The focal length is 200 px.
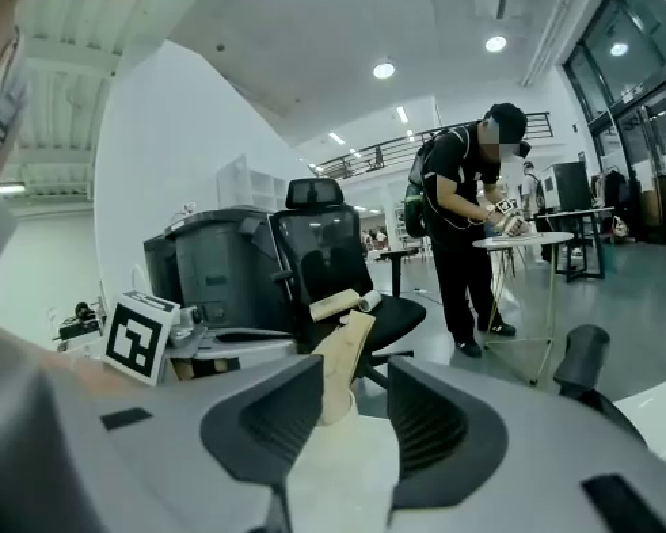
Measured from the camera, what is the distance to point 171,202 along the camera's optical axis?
5.602 feet

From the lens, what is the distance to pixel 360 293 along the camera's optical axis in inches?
44.95

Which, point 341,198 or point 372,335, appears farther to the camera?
point 341,198

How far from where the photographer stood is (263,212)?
1101mm

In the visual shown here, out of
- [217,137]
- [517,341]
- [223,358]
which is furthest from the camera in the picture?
[217,137]

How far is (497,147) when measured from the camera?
688mm

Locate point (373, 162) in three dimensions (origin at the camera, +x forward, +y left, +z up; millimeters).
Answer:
(5651, -1176, 3160)

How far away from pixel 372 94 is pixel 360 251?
5941 millimetres

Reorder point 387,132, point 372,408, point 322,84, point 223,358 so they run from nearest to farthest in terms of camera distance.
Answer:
point 223,358 → point 372,408 → point 322,84 → point 387,132

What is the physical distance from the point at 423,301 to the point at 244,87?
662.6cm

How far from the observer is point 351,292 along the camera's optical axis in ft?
3.086

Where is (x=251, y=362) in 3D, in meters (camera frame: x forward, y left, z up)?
(0.188, 0.081, -0.094)

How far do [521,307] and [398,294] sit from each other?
1264 millimetres

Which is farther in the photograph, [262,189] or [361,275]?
[262,189]

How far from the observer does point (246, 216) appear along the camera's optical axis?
3.227ft

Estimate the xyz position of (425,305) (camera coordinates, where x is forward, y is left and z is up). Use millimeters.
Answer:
(1898, -916, -402)

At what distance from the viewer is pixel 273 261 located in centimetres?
110.4

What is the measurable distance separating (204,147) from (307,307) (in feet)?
7.620

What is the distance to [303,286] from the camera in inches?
42.29

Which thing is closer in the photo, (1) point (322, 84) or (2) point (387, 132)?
(1) point (322, 84)

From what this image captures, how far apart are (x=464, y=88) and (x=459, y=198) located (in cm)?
601.6

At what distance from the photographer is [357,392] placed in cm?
94.4

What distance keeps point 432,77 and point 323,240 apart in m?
6.013
